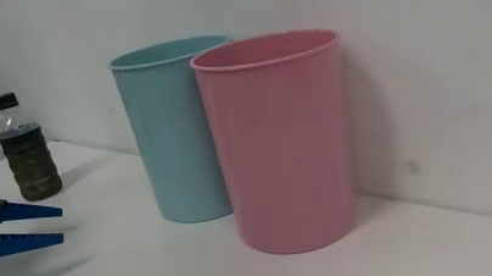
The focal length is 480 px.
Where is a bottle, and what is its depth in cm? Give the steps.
Location: (29, 153)
Edge pixels: (3, 94), (45, 198)
Apparent size = sqrt((45 - 3)^2 + (198 - 94)^2) = 112 px
True size: about 18.4 cm
Distance from the camera = focal length * true size / apparent size = 480 * 18.4 / 112 = 78.9 cm
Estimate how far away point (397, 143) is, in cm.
57.9
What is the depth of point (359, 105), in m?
0.587
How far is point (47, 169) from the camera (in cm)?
82.5
